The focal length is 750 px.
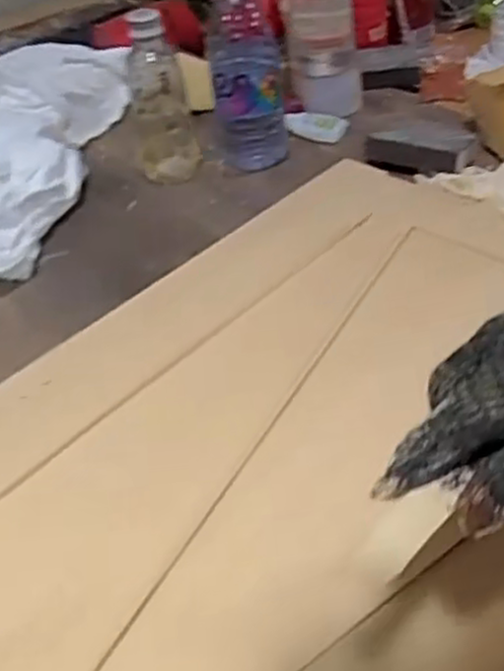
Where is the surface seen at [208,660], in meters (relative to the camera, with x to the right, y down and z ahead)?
(-0.022, 0.172, 0.410)

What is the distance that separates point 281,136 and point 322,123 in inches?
3.22

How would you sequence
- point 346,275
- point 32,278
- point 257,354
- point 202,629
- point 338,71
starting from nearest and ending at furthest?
point 202,629, point 257,354, point 346,275, point 32,278, point 338,71

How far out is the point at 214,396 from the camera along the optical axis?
0.516 meters

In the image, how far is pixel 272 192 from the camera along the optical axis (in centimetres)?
73.0

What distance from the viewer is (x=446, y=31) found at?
969mm

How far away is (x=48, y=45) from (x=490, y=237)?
2.037ft

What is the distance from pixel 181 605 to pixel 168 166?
484mm

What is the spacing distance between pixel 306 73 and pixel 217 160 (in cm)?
14.5

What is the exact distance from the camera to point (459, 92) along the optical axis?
836 mm

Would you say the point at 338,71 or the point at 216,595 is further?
the point at 338,71

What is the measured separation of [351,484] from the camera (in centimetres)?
45.1

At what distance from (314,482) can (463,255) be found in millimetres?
249

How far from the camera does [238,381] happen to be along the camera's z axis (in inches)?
20.61

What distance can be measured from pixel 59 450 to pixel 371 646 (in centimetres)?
23.4

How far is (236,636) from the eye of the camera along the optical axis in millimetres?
417

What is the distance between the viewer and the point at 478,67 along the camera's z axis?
0.853 m

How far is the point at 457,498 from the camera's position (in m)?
0.279

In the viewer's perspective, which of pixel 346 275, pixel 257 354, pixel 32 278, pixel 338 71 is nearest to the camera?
pixel 257 354

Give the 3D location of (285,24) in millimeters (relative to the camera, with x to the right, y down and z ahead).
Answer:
(41, -366, 869)

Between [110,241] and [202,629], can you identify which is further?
[110,241]

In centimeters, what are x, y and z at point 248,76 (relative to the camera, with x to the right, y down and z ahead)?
(-0.2, -24.6, 70.9)
